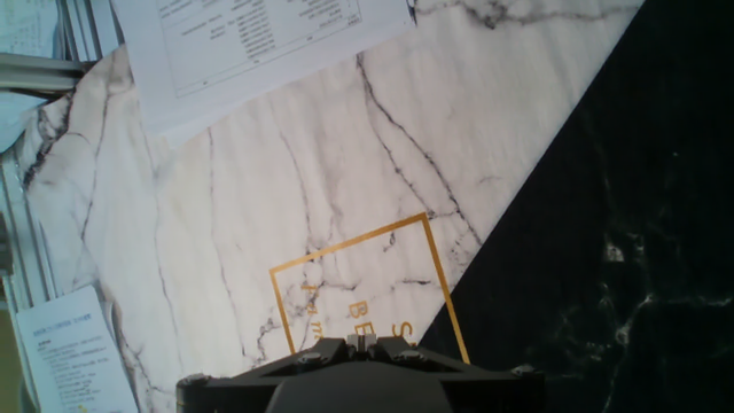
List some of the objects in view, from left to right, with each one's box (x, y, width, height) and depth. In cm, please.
1. white printed paper: [17, 286, 121, 127]; 65.3 cm
2. white printed paper: [115, 0, 299, 138]; 51.2 cm

